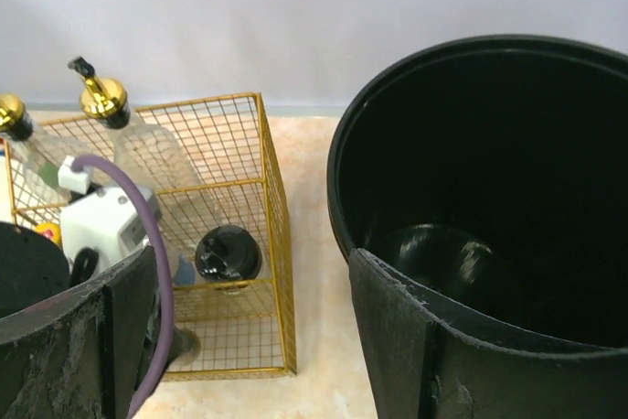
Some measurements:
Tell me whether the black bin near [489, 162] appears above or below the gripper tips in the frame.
In the frame, the black bin near [489, 162] is above the gripper tips.
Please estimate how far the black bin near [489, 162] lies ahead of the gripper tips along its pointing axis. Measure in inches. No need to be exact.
Ignoring sideways offset, the black bin near [489, 162] is ahead of the fingertips along the tool axis by 8 in.
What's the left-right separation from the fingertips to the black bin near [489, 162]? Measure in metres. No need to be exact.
The side offset from the fingertips to the black bin near [489, 162] works out to 0.23 m right.
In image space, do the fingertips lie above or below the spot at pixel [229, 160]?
In the image, the fingertips are below the spot at pixel [229, 160].
